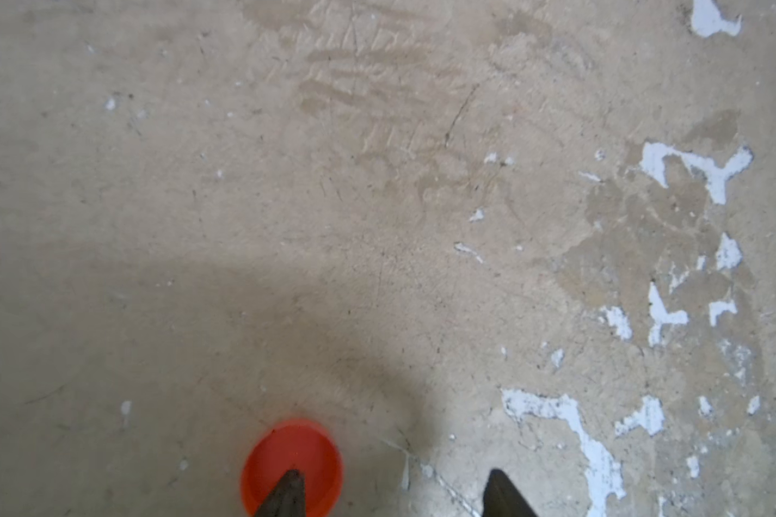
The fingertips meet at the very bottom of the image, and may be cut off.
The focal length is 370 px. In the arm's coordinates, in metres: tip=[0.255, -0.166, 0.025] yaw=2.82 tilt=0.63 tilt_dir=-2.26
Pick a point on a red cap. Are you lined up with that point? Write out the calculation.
Red cap: pixel (292, 448)
Spot straight below the gripper: (384, 470)
Gap right in the picture ≈ -0.027 m
Gap up in the picture ≈ 0.009 m
Picture right, in the arm's axes = (cos(yaw), sin(yaw)) = (cos(2.82), sin(2.82)) = (-0.949, 0.316)
Picture up, in the arm's axes = (-sin(yaw), cos(yaw)) = (-0.316, -0.949)
Move = gap right × picture right + gap up × picture up = -0.027 × (-0.949, 0.316) + 0.009 × (-0.316, -0.949) = (0.023, -0.017) m
Goal = tip + move = (0.255, -0.166) + (0.023, -0.017) = (0.278, -0.183) m
Distance to move = √(0.023² + (-0.017)²) = 0.029 m
Lined up (within 0.02 m)? 0.029 ≥ 0.02, so no
